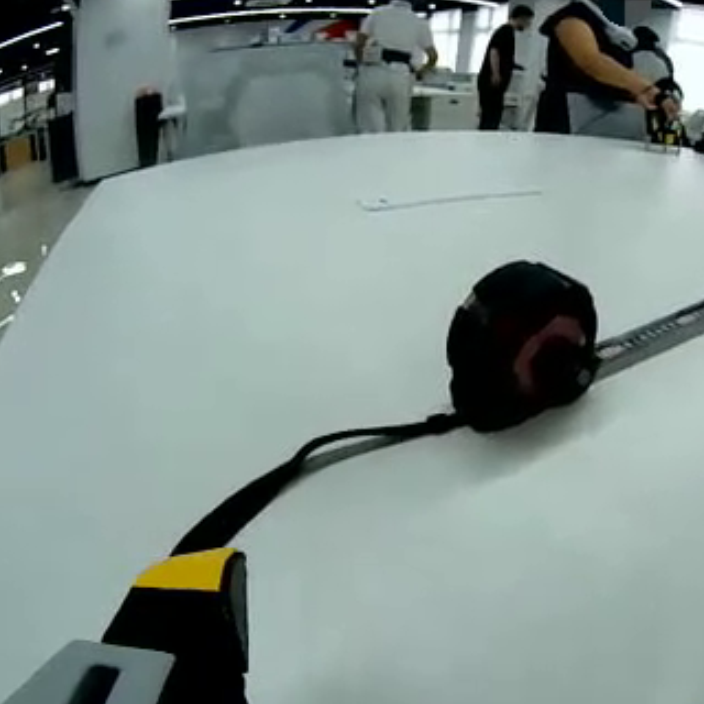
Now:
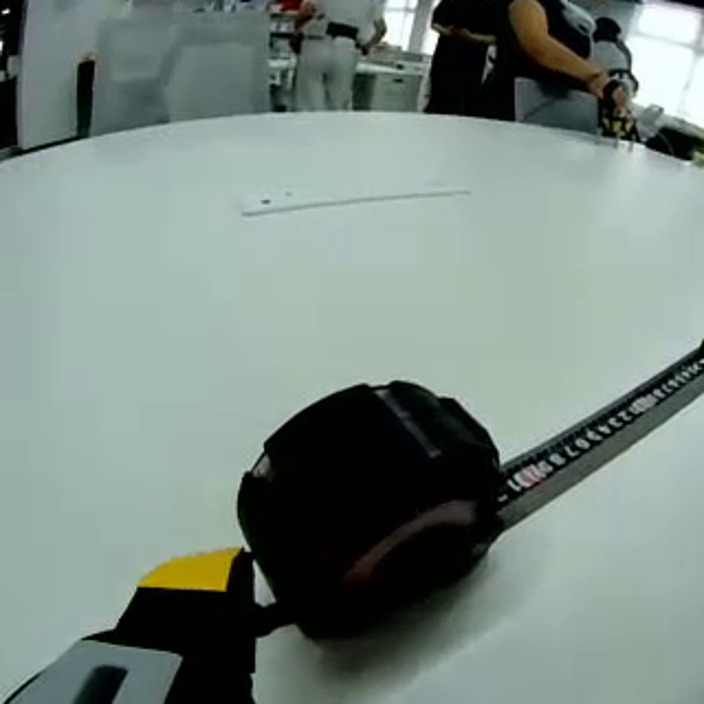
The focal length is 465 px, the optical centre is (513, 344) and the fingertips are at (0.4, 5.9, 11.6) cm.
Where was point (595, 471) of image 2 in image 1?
[654, 356]
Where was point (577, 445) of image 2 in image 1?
[641, 338]
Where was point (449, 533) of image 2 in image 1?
[569, 351]
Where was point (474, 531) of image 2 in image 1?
[582, 356]
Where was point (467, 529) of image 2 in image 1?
[578, 351]
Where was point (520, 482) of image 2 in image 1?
[605, 355]
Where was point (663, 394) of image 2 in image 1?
[700, 316]
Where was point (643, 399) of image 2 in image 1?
[685, 317]
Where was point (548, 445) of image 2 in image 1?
[621, 337]
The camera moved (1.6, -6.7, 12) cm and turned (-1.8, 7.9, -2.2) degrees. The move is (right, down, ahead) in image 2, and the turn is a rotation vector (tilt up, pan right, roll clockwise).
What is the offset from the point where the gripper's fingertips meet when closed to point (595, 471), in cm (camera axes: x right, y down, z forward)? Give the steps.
Match in image 1: (654, 356)
Lens distortion: small
Corrected for the turn = (654, 356) rotated by (1.8, -7.9, 2.2) degrees = (586, 345)
Disparity in y = 345 - 471 = -126 px
Pixels from centre = 345 - 344 = 1 px
Depth = (focal length * move down - pixels from centre * move ahead) / disparity = (465 * (-6.7) - 1 * 12) / (-126) = (-3115.5 - 12) / (-126) = -3127.5 / (-126) = 24.8 cm
Right of the camera ~ 4.5 cm
Down from the camera ~ 7.0 cm
Offset = (right, down, depth) - fingertips = (4.5, 7.0, 24.8) - (0.4, 5.9, 11.6) = (4.1, 1.1, 13.2) cm
Between the fingers? no
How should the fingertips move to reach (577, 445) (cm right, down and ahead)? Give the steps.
Match in image 1: (641, 338)
Lens distortion: small
Corrected for the turn = (641, 338) rotated by (1.8, -7.9, 2.2) degrees = (575, 327)
Disparity in y = 327 - 445 = -118 px
Pixels from centre = 327 - 344 = -17 px
Depth = (focal length * move down - pixels from centre * move ahead) / disparity = (465 * (-6.7) - (-17) * 12) / (-118) = (-3115.5 - (-204)) / (-118) = -2911.5 / (-118) = 24.7 cm
Right of the camera ~ 3.5 cm
Down from the camera ~ 5.5 cm
Offset = (right, down, depth) - fingertips = (3.5, 5.5, 24.7) - (0.4, 5.9, 11.6) = (3.1, -0.4, 13.1) cm
Between the fingers? no
